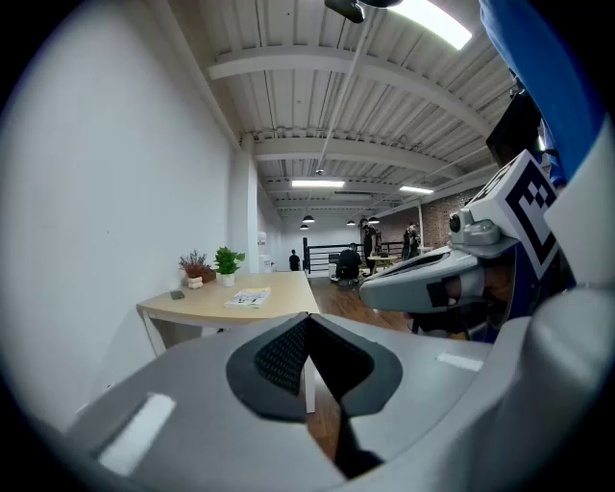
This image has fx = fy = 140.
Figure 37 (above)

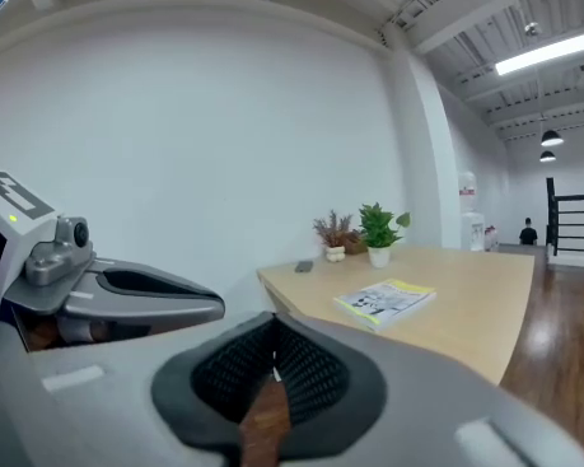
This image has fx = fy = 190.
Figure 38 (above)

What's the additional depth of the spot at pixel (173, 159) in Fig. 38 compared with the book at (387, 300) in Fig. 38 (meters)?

0.32

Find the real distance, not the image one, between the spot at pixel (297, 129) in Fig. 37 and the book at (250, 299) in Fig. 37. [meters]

2.73

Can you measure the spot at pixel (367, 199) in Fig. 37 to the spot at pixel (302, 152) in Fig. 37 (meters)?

3.41

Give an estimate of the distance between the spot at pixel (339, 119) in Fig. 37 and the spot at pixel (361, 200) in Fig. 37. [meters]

3.40

